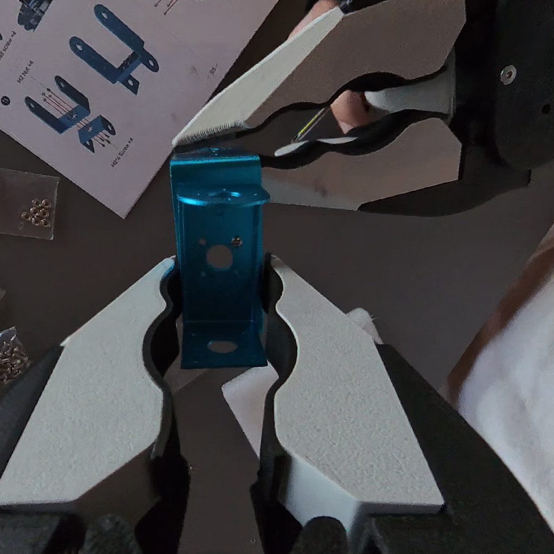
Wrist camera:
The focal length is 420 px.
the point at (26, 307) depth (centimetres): 25.5
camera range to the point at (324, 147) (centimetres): 14.9
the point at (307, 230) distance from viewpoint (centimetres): 29.5
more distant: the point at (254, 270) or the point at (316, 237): point at (316, 237)
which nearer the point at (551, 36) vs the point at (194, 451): point at (551, 36)
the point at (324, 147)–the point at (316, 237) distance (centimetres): 15.0
